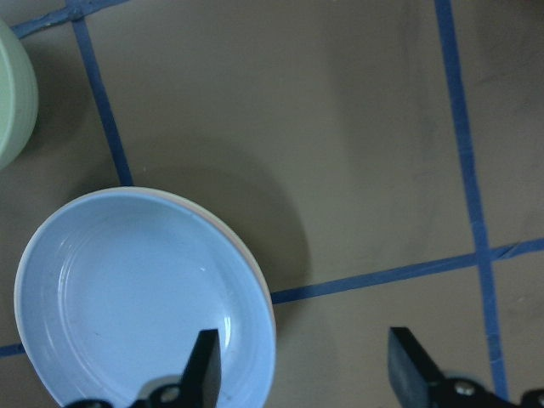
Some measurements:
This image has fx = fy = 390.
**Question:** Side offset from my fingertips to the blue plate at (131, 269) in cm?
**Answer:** Left: 12.2 centimeters.

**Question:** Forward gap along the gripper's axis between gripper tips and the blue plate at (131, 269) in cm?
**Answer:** 14.4 centimeters.

